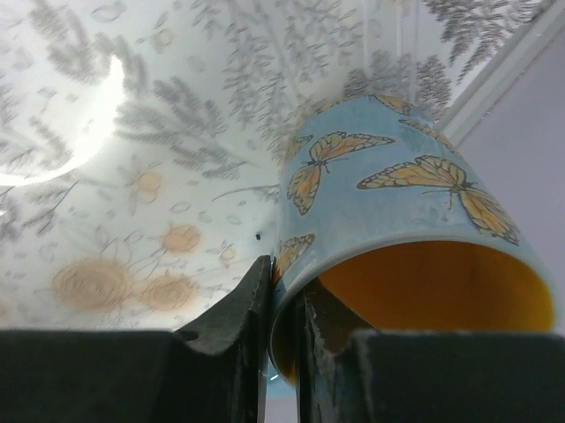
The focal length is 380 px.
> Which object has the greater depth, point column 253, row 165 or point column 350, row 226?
point column 253, row 165
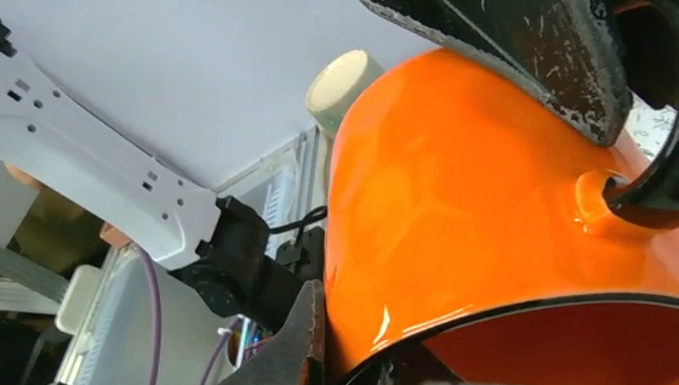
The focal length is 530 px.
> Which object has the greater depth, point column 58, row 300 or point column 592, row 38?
point column 58, row 300
